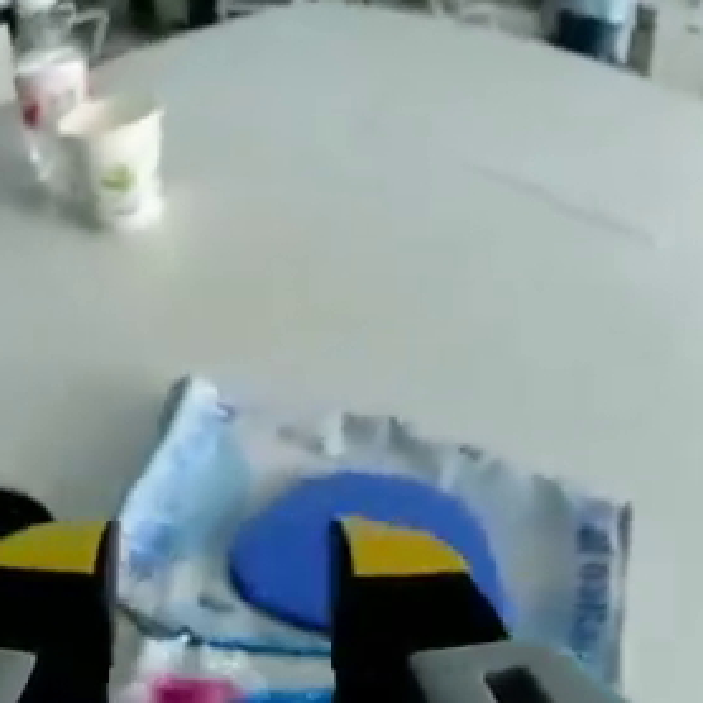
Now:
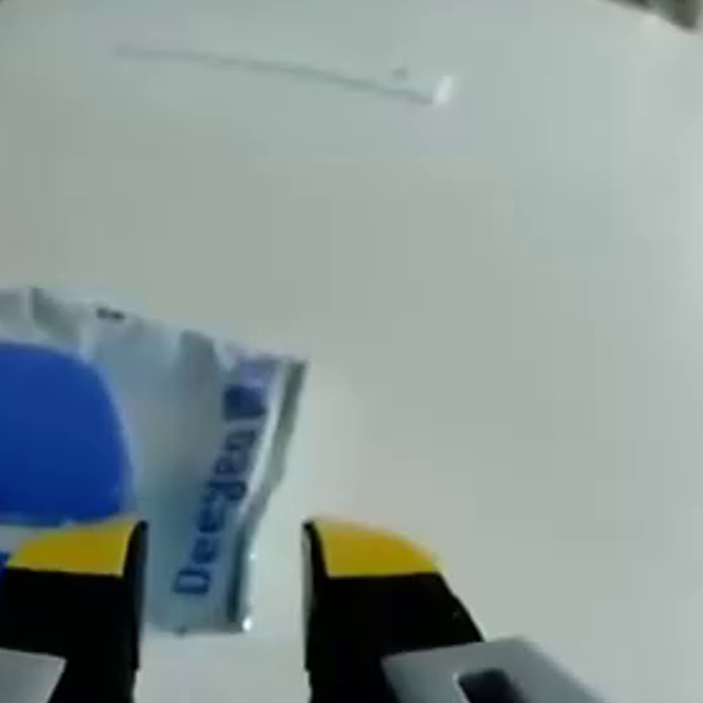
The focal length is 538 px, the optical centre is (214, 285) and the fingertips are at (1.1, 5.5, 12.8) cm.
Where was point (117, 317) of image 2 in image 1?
[475, 455]
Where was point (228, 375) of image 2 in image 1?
[578, 516]
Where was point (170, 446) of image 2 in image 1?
[537, 576]
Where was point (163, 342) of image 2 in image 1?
[517, 482]
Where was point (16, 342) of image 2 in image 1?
[375, 472]
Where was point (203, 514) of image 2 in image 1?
[578, 632]
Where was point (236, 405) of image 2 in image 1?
[586, 542]
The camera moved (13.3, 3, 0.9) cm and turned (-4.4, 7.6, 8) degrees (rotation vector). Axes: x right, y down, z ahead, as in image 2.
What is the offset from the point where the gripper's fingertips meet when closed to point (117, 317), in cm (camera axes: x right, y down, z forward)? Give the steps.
In image 1: (475, 455)
Lens distortion: too large to triangulate
Depth by eye ≈ 21.5 cm
Right of the camera = (x - centre x) · depth / focal length = (117 - 214) · 21.5 / 538 = -3.9 cm
Down from the camera = (y - centre y) · depth / focal length = (317 - 285) · 21.5 / 538 = 1.3 cm
From the fingertips = (right, down, depth) - fingertips = (-3.9, 1.3, 21.5) - (1.1, 5.5, 12.8) = (-5.0, -4.2, 8.7) cm
Between the fingers? no
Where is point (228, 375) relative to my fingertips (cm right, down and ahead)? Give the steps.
In image 1: (578, 516)
Lens distortion: too large to triangulate
Depth by eye ≈ 18.7 cm
Right of the camera = (x - centre x) · depth / focal length = (228 - 214) · 18.7 / 538 = 0.5 cm
Down from the camera = (y - centre y) · depth / focal length = (375 - 285) · 18.7 / 538 = 3.1 cm
From the fingertips = (right, down, depth) - fingertips = (0.5, 3.1, 18.7) - (1.1, 5.5, 12.8) = (-0.6, -2.4, 5.9) cm
Between the fingers? no
